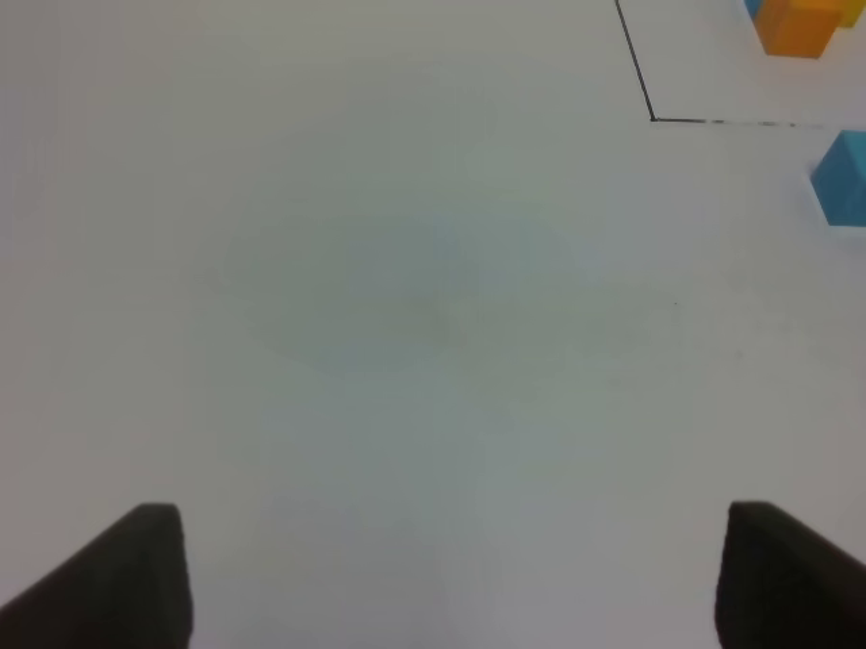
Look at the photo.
1. How far does the hand have to reach forward to get level with the blue block at x=840, y=175?
About 36.6 cm
2. Looking at the image, is the blue block at x=840, y=175 situated on the gripper's left or right?
Right
